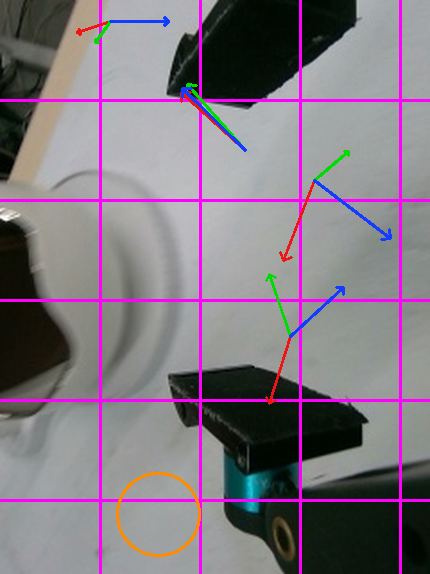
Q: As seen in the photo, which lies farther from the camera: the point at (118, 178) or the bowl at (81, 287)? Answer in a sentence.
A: Of the pair the point at (118, 178) and the bowl at (81, 287), the one farther out is the point at (118, 178).
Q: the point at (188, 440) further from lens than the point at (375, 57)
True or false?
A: True
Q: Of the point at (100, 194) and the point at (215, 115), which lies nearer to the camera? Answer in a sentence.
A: The nearer to the camera, of the point at (100, 194) and the point at (215, 115), is the point at (215, 115).
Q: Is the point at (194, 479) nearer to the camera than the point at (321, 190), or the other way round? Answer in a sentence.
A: The point at (321, 190) and the point at (194, 479) differ in depth, and the closer of them is the point at (321, 190).
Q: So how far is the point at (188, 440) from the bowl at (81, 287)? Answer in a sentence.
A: The distance separating the point at (188, 440) and the bowl at (81, 287) is roughly 11.5 cm.
